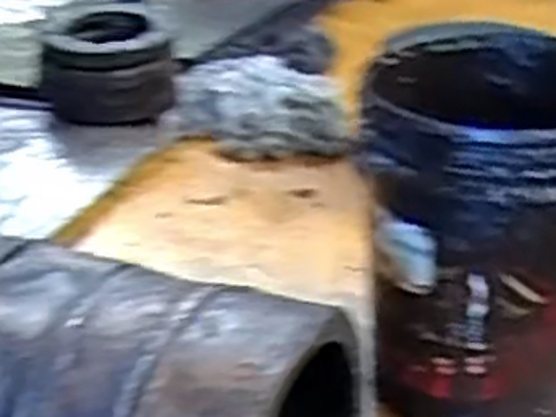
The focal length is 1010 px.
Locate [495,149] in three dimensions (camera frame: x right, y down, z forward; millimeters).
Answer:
(199, -54, 941)

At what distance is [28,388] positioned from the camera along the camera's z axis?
2.465ft

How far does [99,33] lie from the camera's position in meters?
1.849

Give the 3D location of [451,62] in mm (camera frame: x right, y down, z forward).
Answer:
(199, -168, 1176)

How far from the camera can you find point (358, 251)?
4.869 feet

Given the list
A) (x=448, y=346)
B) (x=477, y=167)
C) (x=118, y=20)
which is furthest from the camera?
(x=118, y=20)

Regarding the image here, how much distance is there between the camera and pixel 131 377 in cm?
73.7

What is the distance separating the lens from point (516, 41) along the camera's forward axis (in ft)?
3.904

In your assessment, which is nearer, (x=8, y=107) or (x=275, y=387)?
(x=275, y=387)

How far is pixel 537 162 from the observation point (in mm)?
940

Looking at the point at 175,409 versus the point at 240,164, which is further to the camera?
the point at 240,164

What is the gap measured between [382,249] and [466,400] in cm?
18.7

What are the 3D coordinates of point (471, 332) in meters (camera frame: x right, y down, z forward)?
(0.196, 0.126, 1.037)

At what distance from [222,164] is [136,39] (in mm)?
279

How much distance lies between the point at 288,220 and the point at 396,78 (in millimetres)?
480

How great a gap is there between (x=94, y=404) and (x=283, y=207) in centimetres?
90.5

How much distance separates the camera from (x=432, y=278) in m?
1.032

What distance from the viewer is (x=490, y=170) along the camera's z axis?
3.122 feet

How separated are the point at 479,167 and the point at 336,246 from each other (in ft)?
1.862

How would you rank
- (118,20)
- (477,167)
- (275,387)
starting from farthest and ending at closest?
(118,20) > (477,167) > (275,387)

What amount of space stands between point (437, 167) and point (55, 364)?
414 mm

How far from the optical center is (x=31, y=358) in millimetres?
768

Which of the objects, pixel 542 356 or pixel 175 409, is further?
pixel 542 356
